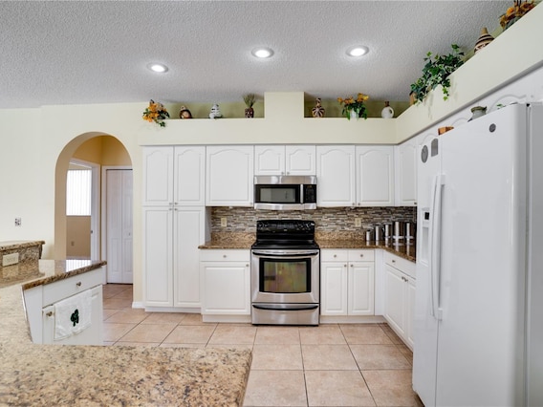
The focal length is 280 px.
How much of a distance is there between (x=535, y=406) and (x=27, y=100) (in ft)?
17.2

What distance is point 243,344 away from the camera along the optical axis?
270 cm

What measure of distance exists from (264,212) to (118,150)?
299cm

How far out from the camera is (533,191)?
111cm

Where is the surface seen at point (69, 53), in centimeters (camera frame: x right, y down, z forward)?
(-177, -131, 246)

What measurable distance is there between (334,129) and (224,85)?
1.35 m

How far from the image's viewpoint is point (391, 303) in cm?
286

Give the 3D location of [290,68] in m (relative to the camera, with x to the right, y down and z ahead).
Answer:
(0.18, -1.31, 2.67)

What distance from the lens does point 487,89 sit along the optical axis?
180 cm

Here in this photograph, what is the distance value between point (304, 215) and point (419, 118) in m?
1.71

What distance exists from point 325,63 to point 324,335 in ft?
8.85

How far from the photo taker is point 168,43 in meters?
2.28

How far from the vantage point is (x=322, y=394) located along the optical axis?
1968mm

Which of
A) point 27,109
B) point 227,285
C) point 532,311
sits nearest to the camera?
point 532,311

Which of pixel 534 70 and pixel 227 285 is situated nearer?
pixel 534 70

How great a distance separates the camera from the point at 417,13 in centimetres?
190

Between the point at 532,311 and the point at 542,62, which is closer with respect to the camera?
the point at 532,311

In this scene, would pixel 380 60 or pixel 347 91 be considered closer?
pixel 380 60

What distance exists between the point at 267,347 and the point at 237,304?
0.67m

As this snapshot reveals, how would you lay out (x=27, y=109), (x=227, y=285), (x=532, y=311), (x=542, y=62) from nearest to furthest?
(x=532, y=311) < (x=542, y=62) < (x=227, y=285) < (x=27, y=109)

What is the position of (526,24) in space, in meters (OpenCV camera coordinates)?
(1.40, -0.99, 1.50)

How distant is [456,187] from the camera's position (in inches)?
55.5

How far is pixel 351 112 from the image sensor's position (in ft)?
10.8
